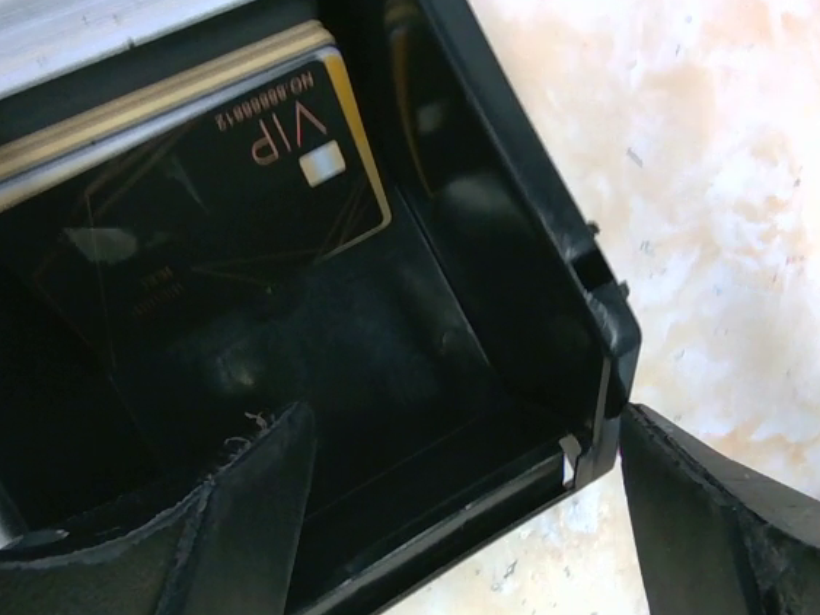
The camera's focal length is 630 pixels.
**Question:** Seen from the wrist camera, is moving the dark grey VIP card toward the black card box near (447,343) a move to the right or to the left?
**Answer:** right

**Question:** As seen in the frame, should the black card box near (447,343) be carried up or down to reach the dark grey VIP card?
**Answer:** up

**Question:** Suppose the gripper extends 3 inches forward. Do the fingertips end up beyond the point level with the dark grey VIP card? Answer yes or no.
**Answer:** yes

